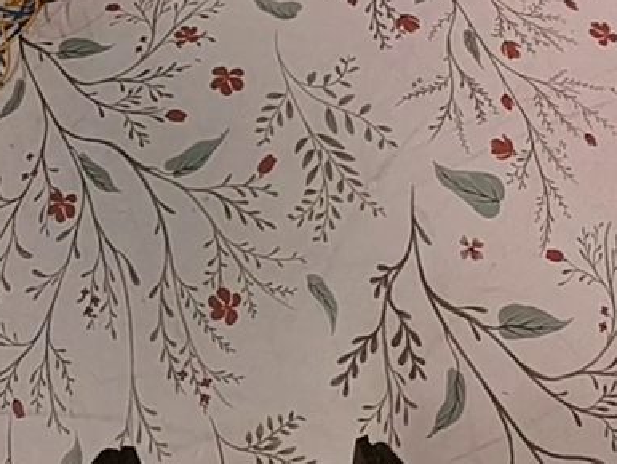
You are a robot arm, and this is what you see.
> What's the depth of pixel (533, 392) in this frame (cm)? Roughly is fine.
Pixel (533, 392) has a depth from the camera of 20 cm.
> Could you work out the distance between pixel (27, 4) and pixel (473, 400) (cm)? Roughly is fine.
The actual distance between pixel (27, 4) and pixel (473, 400) is close to 31 cm.
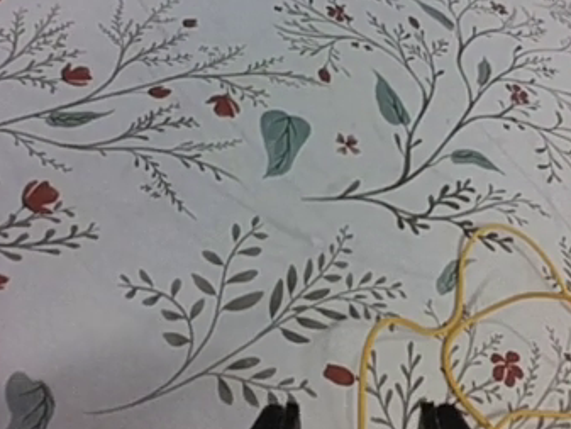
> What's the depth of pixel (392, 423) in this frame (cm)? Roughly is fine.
Pixel (392, 423) has a depth from the camera of 16 cm.
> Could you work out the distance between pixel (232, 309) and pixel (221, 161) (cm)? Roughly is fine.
The actual distance between pixel (232, 309) and pixel (221, 161) is close to 5 cm.
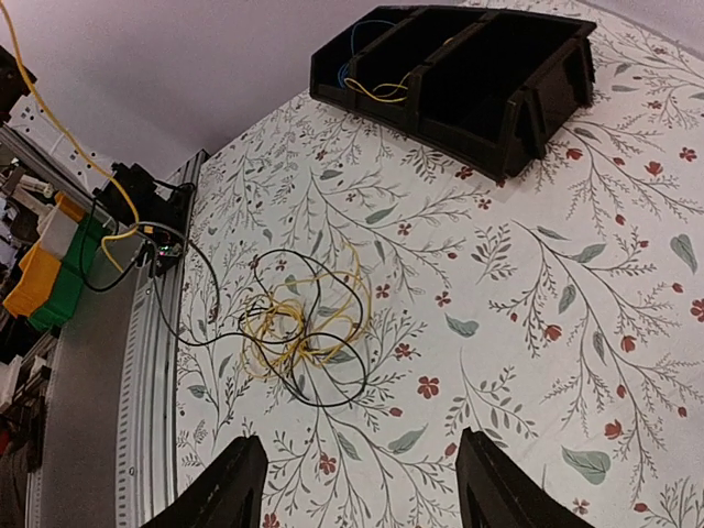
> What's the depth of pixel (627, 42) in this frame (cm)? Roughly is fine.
Pixel (627, 42) has a depth from the camera of 31 cm.
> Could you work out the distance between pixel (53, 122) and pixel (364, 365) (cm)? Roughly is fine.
The actual distance between pixel (53, 122) and pixel (364, 365) is close to 53 cm.
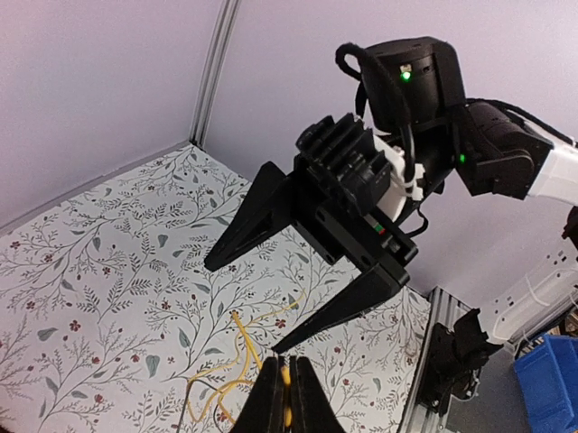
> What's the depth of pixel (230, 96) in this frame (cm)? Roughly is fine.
Pixel (230, 96) has a depth from the camera of 71 cm.
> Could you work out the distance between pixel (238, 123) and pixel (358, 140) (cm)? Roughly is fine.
The actual distance between pixel (238, 123) and pixel (358, 140) is close to 66 cm.
